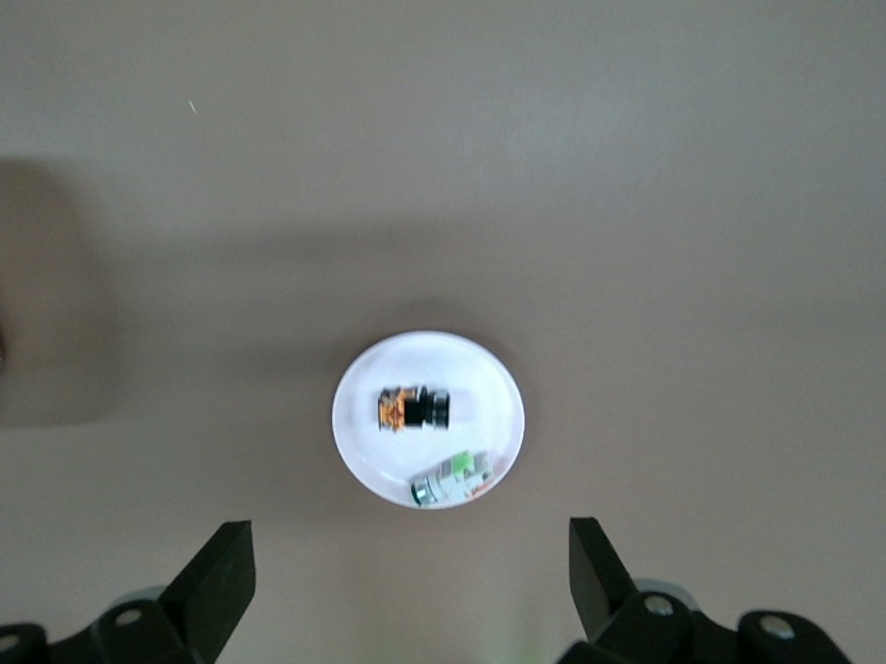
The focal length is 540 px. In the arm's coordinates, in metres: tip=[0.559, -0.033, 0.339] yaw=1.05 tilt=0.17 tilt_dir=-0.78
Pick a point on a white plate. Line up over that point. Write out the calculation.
White plate: at (385, 459)
Spot straight below the gripper: (446, 296)
Gap right in the picture: about -0.063 m
Gap up in the picture: about -0.166 m
Picture right, in the arm's axes = (cos(yaw), sin(yaw)) = (cos(1.05), sin(1.05)) = (0.498, 0.867)
Picture up, in the arm's axes = (-sin(yaw), cos(yaw)) = (-0.867, 0.498)
Move = gap right * picture right + gap up * picture up = -0.063 * (0.498, 0.867) + (-0.166) * (-0.867, 0.498) = (0.113, -0.137) m
Target = tip + move = (0.559, -0.033) + (0.113, -0.137) = (0.672, -0.170) m
Distance to move = sqrt(0.113^2 + (-0.137)^2) = 0.178 m
Lined up to begin with (within 0.02 m)? 0.178 >= 0.02, so no
